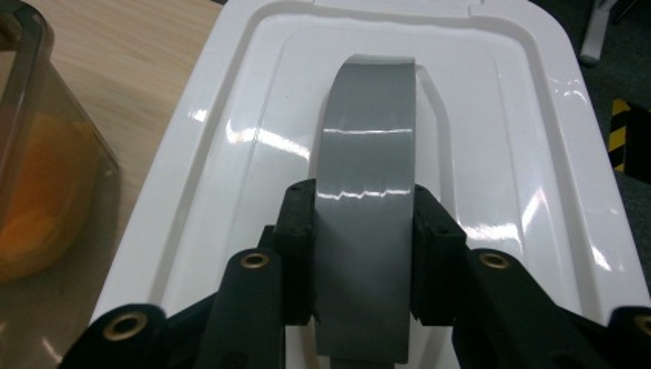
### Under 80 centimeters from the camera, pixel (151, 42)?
Yes

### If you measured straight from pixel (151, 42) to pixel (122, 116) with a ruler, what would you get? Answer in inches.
4.1 inches

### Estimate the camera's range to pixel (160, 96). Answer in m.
0.325 meters

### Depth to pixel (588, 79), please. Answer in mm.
1282 millimeters

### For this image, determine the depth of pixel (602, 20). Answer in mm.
1412 millimeters

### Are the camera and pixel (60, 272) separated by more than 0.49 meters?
No

